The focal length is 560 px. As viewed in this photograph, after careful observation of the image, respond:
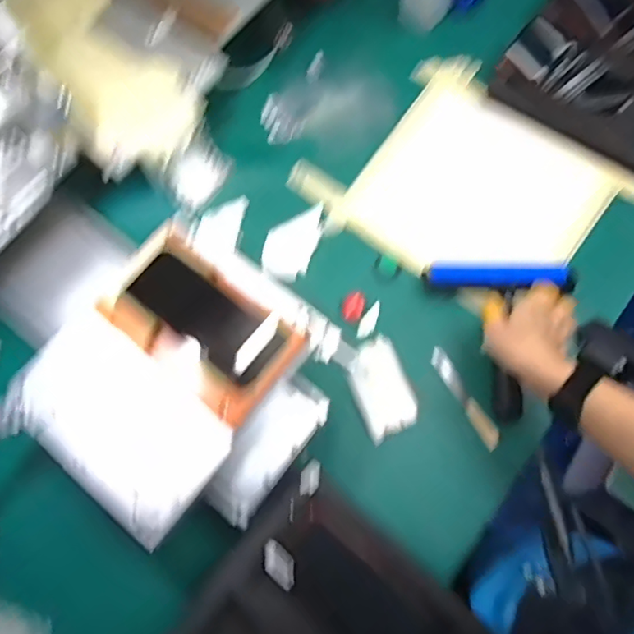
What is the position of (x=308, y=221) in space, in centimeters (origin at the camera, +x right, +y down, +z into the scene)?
(-1.0, -11.5, 66.8)

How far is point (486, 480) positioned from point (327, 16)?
24.41 inches

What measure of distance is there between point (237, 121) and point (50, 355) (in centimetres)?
37.3

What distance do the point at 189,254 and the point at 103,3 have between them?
0.353m

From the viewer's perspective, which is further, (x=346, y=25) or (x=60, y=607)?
(x=346, y=25)

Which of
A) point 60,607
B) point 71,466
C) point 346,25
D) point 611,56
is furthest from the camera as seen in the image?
point 346,25

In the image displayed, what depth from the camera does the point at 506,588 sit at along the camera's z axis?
56.5 cm

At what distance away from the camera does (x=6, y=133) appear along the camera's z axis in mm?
469

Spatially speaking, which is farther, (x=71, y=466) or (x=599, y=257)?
(x=599, y=257)

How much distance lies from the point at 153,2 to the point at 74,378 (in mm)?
436

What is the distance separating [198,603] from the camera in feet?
1.683

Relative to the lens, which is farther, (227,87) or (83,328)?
(227,87)

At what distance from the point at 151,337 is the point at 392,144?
1.553 ft

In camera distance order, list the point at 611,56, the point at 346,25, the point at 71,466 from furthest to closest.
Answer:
1. the point at 346,25
2. the point at 611,56
3. the point at 71,466

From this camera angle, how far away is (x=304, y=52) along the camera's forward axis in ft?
2.488

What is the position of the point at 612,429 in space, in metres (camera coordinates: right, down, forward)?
(0.231, 0.088, 0.442)

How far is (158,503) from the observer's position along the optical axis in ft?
1.656

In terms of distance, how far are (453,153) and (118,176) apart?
0.451m

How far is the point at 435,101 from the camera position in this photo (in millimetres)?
754

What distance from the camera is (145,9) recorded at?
2.095 feet

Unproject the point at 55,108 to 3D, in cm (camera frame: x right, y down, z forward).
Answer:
(-24.6, -19.6, 51.9)

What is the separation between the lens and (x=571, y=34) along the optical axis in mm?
693

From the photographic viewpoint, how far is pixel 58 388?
545 millimetres
